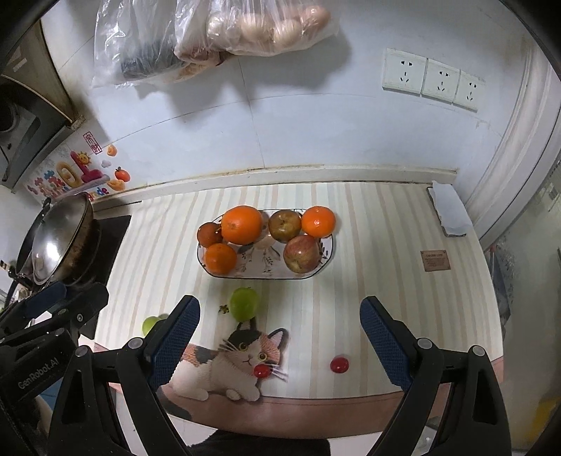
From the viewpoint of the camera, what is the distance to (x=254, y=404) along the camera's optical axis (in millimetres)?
281

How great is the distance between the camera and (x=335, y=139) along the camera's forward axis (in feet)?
1.41

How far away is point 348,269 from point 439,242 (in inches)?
9.14

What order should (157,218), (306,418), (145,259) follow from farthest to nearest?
(157,218) → (145,259) → (306,418)

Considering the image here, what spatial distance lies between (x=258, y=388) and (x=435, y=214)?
0.53 meters

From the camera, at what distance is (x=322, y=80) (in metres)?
0.31

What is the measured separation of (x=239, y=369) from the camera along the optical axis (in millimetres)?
319

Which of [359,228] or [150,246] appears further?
[150,246]

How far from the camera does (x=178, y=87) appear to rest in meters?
0.32

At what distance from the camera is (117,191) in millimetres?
572

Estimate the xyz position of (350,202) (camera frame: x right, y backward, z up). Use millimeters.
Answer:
(164, -476, 83)

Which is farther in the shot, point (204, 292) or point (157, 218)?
point (157, 218)

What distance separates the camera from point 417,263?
14.77 inches

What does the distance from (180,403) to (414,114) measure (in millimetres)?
739

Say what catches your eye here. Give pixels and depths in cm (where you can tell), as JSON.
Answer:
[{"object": "patterned fruit plate", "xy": [271, 266], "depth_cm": 40.9}, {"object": "steel wok", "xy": [58, 242]}, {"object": "folded cloth", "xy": [451, 212], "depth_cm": 39.8}]

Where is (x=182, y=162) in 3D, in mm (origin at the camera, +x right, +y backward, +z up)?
(-248, -494, 193)

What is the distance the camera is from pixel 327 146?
1.464ft

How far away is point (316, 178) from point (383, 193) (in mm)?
171
